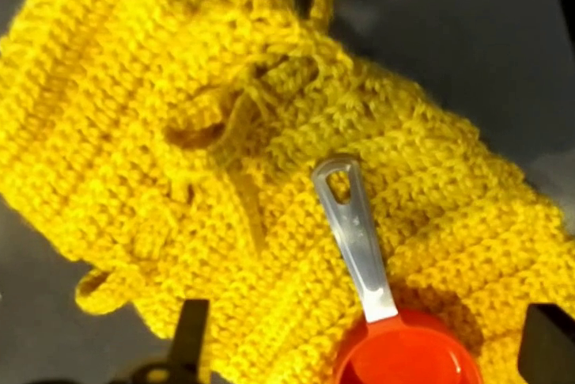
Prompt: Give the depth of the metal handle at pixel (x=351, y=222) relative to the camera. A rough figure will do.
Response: Approximately 24 cm.

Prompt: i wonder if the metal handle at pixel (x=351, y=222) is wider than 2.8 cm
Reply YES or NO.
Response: NO

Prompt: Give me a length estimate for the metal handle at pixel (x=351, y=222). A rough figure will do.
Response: 7 cm.

